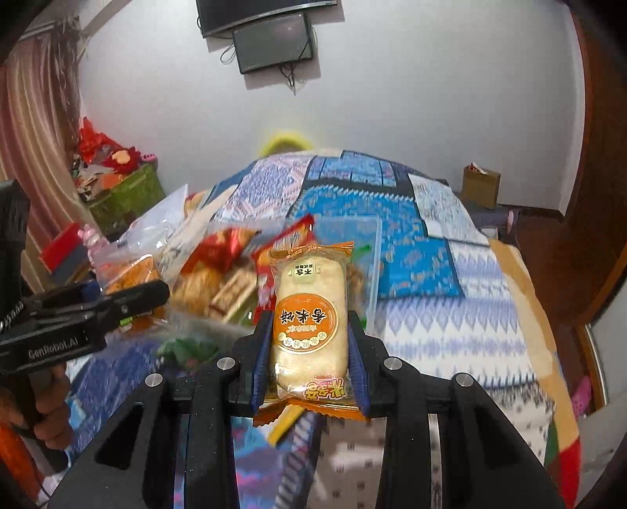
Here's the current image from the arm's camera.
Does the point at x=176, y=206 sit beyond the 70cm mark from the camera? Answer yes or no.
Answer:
yes
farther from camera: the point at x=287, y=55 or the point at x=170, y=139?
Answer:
the point at x=170, y=139
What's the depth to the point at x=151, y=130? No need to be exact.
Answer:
approximately 125cm
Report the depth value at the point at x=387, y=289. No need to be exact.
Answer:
approximately 28cm
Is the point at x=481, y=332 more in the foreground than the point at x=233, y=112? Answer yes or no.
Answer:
yes
